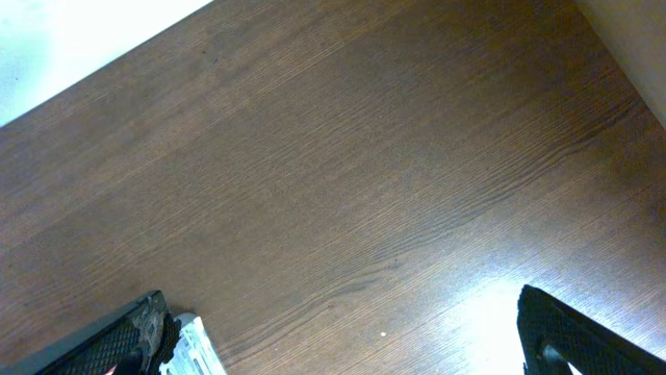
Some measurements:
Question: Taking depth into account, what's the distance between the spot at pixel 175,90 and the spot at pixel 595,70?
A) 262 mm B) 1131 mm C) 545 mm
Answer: C

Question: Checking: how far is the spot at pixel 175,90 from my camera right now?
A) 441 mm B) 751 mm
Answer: A

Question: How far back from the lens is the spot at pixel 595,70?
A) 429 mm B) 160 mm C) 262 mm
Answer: A

